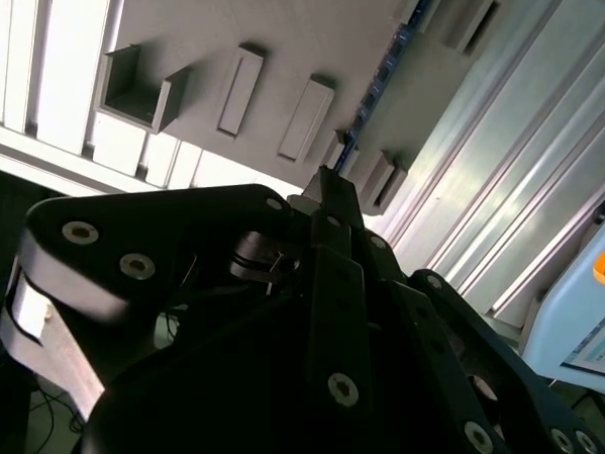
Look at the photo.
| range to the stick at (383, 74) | 23.6 cm |
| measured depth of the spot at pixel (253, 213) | 10.4 cm |
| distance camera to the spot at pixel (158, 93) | 25.7 cm |
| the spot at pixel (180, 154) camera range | 28.5 cm |
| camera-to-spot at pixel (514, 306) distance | 35.0 cm |
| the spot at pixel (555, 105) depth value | 26.3 cm |
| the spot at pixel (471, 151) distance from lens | 28.0 cm |
